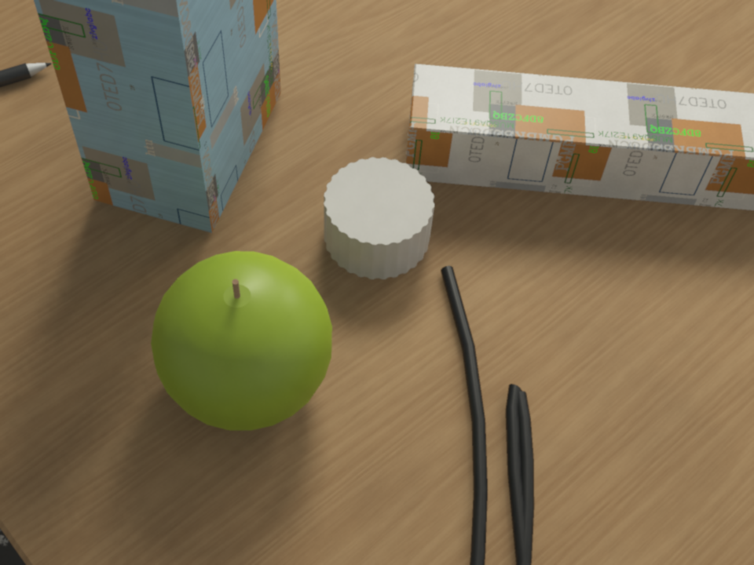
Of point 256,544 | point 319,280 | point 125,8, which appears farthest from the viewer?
point 319,280

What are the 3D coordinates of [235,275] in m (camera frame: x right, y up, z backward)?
(-0.056, 0.003, -0.412)

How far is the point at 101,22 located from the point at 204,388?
14.8 cm

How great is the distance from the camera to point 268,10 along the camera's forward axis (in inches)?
19.50

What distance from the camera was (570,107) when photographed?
507 millimetres

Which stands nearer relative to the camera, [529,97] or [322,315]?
[322,315]

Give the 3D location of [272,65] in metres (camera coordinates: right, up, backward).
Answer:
(-0.053, 0.110, -0.528)

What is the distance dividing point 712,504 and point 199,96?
0.904 feet

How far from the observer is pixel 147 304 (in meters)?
0.482

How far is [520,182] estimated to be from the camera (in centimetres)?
52.2

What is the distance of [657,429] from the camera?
0.457 m

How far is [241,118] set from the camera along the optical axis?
0.500m

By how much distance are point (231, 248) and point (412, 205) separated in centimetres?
9.0

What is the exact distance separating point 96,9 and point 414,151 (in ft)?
0.563

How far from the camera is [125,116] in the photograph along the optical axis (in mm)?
450

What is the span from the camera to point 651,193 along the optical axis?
0.521 metres

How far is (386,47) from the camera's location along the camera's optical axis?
1.903ft

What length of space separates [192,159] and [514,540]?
0.214m

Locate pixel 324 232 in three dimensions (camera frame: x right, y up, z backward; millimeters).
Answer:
(-25, 24, -499)

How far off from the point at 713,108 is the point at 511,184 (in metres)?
0.105

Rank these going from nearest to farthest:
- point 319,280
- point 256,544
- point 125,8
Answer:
point 125,8
point 256,544
point 319,280

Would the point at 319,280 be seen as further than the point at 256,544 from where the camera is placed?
Yes

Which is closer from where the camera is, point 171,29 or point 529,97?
point 171,29
